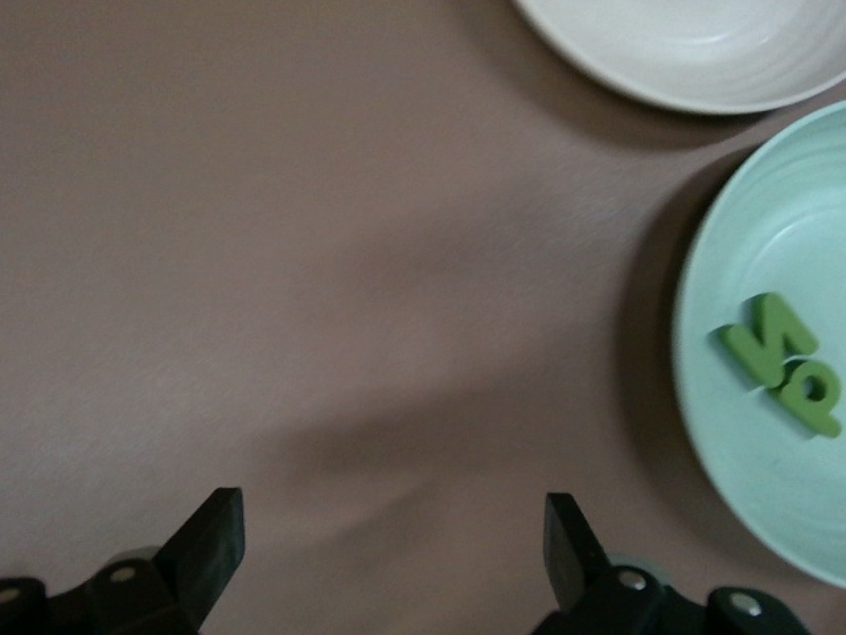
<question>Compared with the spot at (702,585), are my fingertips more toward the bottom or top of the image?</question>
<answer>top</answer>
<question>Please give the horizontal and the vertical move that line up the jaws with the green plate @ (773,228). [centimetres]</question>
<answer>15.9 centimetres right, 9.8 centimetres up</answer>
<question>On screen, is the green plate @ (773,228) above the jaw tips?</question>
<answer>yes</answer>
